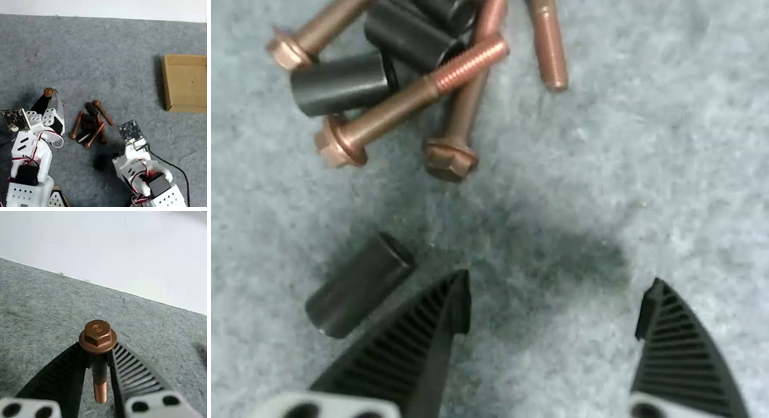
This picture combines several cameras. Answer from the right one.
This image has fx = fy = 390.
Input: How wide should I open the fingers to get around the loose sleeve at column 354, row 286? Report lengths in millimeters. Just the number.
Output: 17
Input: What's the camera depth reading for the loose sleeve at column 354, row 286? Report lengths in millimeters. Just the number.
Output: 127
